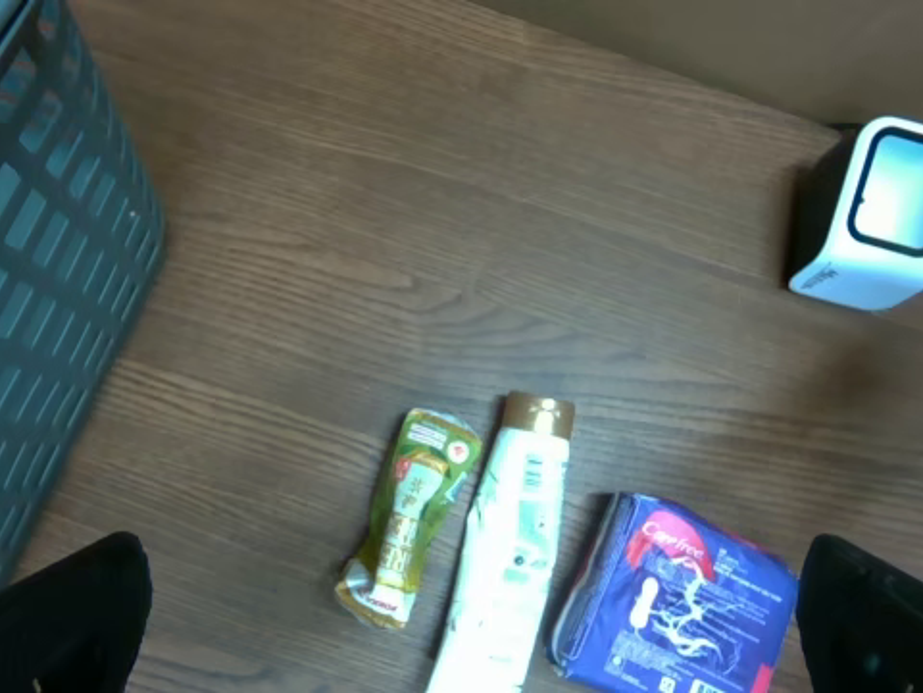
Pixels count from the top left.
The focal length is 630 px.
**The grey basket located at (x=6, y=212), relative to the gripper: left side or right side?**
left

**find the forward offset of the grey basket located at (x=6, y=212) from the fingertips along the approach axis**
17.9 centimetres

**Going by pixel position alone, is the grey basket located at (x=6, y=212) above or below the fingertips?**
above

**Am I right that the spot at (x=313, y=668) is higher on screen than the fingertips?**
no

